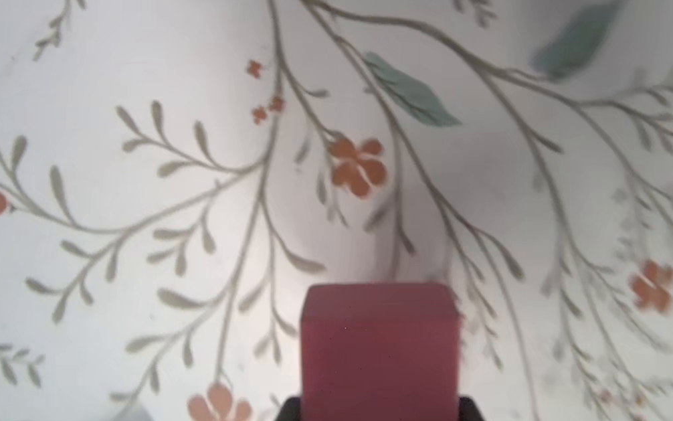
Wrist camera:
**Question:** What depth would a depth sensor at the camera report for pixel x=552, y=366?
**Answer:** 12.8 cm

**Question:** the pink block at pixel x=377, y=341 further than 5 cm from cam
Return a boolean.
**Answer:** true

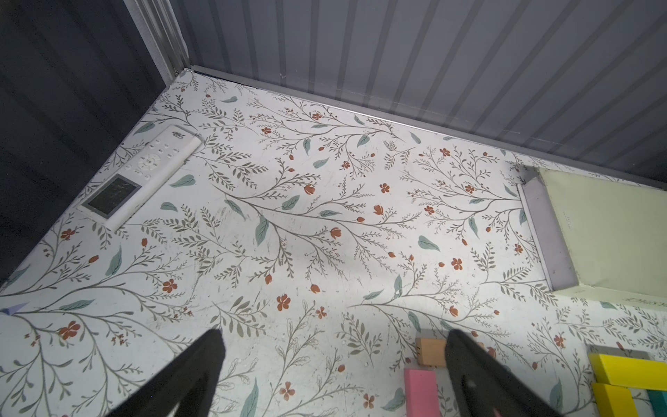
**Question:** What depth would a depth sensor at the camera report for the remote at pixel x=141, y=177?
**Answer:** 30.2 cm

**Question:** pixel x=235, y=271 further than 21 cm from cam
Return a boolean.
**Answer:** true

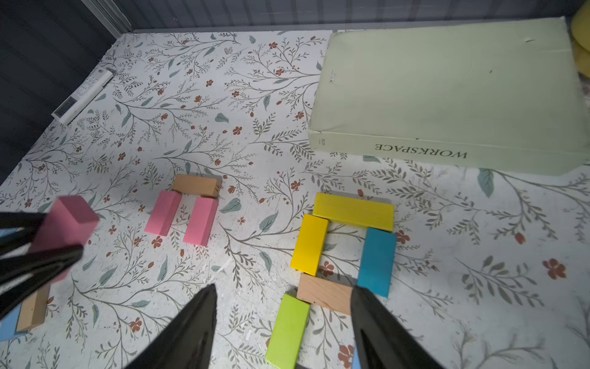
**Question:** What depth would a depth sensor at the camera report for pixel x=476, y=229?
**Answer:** 21.9 cm

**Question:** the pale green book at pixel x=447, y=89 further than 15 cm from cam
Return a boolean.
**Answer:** true

